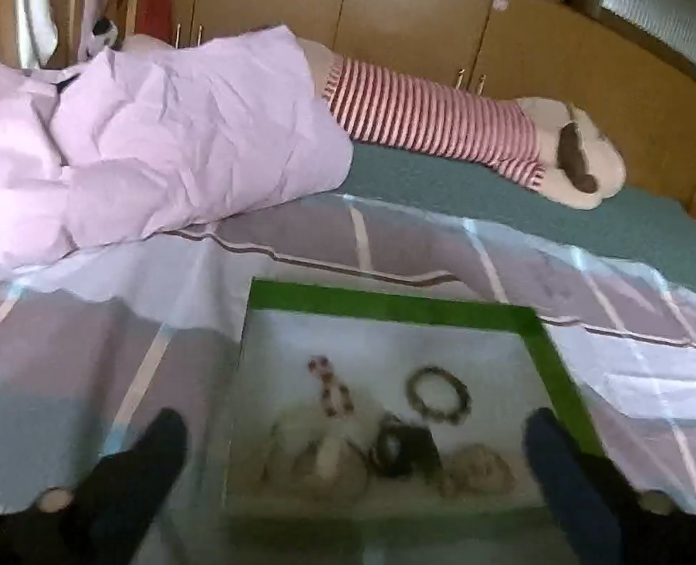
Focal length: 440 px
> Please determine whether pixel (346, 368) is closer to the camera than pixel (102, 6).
Yes
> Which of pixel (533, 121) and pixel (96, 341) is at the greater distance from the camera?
pixel (533, 121)
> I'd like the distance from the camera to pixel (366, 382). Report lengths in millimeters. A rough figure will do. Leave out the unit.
386
